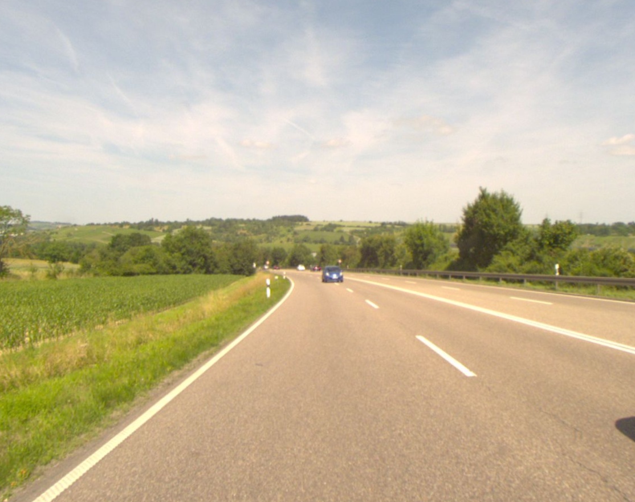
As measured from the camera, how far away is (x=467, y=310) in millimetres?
17807

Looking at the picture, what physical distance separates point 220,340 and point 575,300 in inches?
657

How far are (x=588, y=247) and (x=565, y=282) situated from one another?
22.0 feet

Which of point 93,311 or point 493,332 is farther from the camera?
point 93,311

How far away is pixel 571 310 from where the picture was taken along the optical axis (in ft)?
56.3

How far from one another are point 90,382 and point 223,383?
7.12ft

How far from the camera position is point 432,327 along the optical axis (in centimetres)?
1330

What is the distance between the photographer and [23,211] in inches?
3086

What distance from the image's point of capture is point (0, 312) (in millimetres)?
23884

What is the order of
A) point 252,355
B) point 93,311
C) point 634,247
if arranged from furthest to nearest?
point 634,247
point 93,311
point 252,355

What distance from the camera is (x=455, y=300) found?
22652mm

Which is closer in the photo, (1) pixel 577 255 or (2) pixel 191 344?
(2) pixel 191 344

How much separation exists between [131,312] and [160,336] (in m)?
13.0

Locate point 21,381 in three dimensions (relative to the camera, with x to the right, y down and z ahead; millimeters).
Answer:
(-4259, 1888, 7489)

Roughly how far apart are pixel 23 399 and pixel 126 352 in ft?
13.1

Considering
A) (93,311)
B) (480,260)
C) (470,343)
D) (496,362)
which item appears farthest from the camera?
(480,260)

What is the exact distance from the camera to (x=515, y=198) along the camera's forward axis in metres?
44.8

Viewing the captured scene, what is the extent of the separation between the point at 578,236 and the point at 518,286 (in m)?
7.47

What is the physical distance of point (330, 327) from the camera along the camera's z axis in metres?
14.0

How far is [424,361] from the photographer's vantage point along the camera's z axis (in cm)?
876

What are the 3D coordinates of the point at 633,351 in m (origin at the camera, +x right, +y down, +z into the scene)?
(2.72, 0.86, 4.37)

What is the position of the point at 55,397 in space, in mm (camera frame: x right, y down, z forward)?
(-3465, 1951, 6867)

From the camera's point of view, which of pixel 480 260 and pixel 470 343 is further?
pixel 480 260
